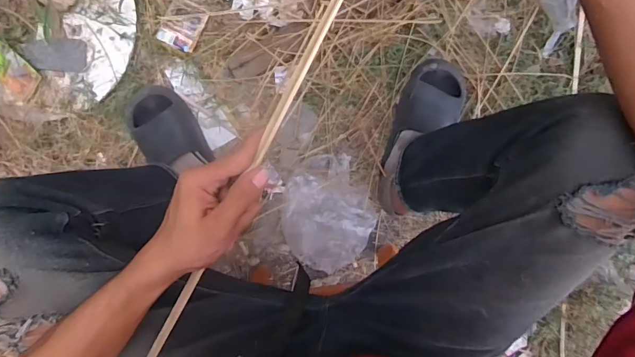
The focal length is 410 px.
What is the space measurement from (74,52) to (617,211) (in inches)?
34.54

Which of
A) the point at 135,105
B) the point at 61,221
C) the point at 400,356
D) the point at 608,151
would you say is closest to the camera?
the point at 608,151

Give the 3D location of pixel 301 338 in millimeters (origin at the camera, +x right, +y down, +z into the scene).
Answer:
(-21, 209, 534)

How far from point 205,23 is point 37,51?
0.314m

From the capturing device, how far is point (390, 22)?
78.7cm

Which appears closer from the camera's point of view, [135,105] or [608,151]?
[608,151]

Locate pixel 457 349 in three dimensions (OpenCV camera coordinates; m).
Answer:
(0.165, 0.202, 0.484)

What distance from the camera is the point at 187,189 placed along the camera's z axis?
1.150 feet

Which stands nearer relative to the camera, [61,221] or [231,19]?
[61,221]

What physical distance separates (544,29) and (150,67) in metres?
0.765

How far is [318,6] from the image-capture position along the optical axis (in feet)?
2.562

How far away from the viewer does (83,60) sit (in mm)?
784

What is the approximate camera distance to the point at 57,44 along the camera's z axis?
772mm

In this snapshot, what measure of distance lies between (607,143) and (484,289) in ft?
0.599

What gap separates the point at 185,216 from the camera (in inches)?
13.72

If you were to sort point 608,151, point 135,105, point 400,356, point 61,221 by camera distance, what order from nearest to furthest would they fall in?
point 608,151, point 61,221, point 400,356, point 135,105

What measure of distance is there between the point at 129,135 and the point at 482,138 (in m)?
0.653

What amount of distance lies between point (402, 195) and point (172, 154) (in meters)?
0.434

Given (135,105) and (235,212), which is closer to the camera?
(235,212)

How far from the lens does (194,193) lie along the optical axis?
1.150 feet

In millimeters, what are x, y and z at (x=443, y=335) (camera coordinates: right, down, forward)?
(146, 183, 478)

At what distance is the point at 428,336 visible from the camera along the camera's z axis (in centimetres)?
48.9

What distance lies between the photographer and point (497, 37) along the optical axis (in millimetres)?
790
